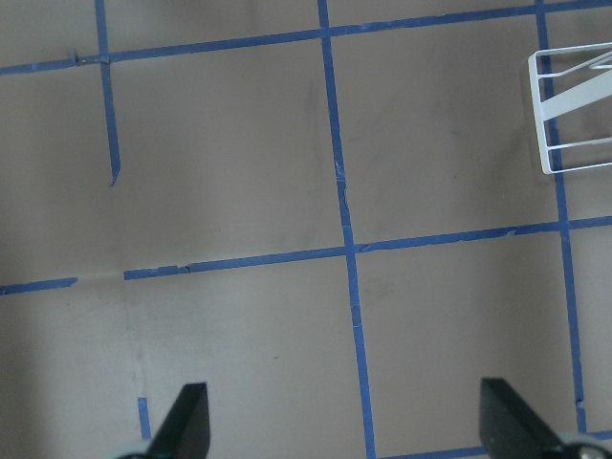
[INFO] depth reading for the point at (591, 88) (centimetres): 39.1
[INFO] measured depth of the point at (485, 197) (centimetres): 49.0
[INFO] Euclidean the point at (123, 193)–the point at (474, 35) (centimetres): 42.2
